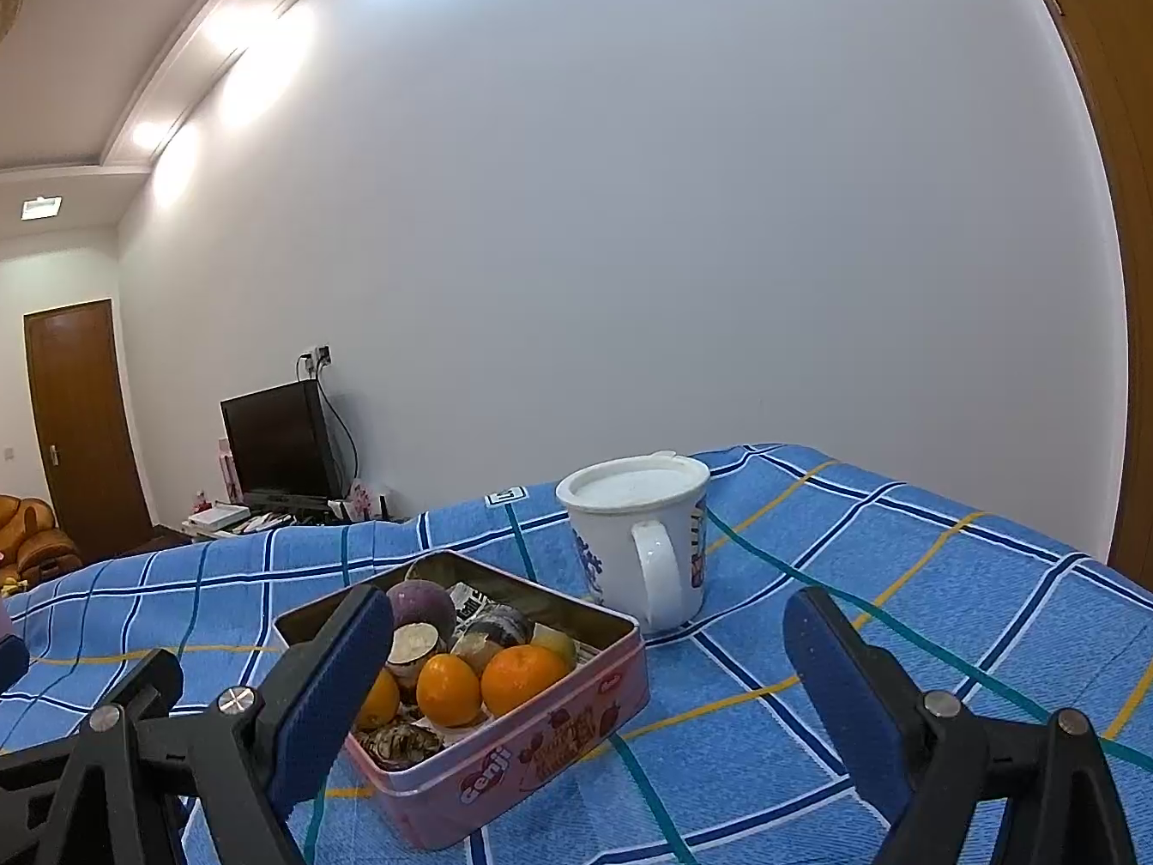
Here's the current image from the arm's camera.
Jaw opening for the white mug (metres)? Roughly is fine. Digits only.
0.08

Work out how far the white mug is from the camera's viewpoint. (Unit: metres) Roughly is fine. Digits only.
0.30

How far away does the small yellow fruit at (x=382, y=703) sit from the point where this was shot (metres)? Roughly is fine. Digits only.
0.25

